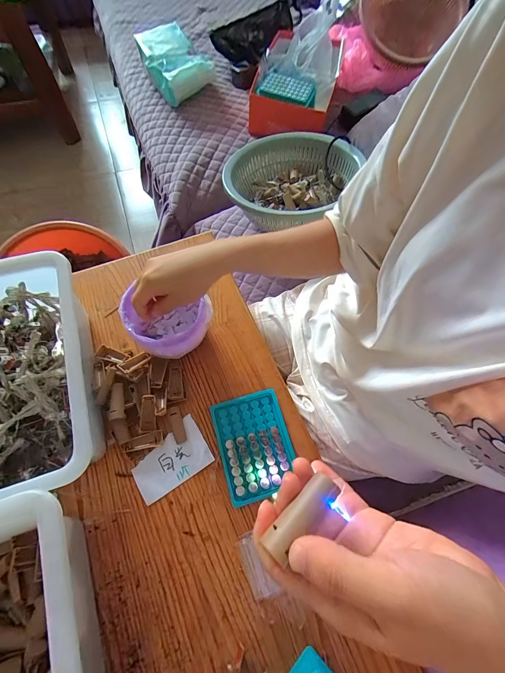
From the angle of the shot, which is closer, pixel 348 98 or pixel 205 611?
pixel 205 611

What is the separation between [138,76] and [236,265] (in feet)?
3.097

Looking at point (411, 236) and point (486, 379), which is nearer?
point (486, 379)

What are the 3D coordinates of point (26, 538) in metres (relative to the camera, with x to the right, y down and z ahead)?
(-0.239, 0.214, 0.313)

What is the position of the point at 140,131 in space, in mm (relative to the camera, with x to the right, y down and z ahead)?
(-327, -601, 866)

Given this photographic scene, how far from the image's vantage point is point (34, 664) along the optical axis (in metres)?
0.270

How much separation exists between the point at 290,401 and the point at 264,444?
7.3 cm

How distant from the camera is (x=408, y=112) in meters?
0.236

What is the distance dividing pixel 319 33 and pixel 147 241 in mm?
863

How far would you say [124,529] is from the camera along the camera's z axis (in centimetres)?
36.2

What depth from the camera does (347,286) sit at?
47.3 centimetres

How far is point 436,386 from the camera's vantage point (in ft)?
0.859

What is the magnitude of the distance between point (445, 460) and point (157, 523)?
340 millimetres

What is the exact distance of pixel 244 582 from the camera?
1.140 ft

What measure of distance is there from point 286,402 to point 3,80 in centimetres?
173.0

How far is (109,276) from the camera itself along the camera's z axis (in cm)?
50.1

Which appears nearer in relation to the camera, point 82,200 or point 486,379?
point 486,379

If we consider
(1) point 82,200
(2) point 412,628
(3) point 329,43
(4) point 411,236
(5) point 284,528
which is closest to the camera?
(2) point 412,628

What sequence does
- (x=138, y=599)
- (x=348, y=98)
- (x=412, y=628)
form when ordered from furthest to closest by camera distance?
1. (x=348, y=98)
2. (x=138, y=599)
3. (x=412, y=628)

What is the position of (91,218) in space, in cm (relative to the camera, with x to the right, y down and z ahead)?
(-76.7, -56.0, 140.8)

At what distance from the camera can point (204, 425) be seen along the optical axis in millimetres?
415

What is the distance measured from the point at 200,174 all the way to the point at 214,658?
85.5 cm

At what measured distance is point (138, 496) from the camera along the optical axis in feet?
1.235
